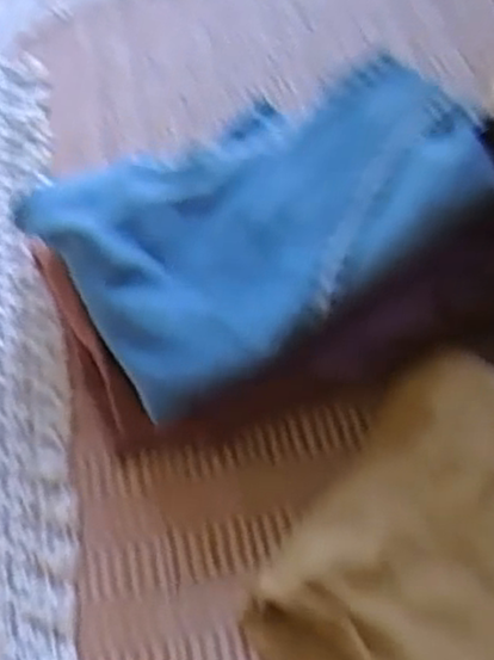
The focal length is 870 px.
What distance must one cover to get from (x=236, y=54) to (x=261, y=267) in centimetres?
29.3

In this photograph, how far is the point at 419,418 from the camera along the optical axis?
1.539 feet

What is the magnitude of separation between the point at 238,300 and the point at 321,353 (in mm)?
52

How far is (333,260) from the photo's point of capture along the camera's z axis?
471mm

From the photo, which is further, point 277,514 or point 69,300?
point 69,300

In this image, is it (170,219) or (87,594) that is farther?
(170,219)

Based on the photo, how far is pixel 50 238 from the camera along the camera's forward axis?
499mm

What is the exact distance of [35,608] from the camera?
452 mm

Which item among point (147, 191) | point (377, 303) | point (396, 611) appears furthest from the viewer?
point (147, 191)

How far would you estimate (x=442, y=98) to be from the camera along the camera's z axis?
21.95 inches

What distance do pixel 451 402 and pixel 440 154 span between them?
0.477 feet

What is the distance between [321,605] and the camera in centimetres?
41.9

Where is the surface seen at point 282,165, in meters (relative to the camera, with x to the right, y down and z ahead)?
(0.021, -0.100, 0.529)

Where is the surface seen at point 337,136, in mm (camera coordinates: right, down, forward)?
(55, -118, 534)

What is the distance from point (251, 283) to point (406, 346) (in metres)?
0.091

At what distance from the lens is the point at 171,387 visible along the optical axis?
1.487 ft

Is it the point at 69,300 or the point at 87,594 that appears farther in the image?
the point at 69,300

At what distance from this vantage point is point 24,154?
632 millimetres

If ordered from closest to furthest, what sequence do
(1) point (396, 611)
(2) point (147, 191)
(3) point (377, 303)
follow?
1. (1) point (396, 611)
2. (3) point (377, 303)
3. (2) point (147, 191)

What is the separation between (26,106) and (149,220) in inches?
8.68

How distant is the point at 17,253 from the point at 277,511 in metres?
0.256

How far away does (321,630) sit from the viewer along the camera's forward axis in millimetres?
420

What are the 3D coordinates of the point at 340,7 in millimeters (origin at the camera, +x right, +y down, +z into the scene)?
(76, -264, 712)
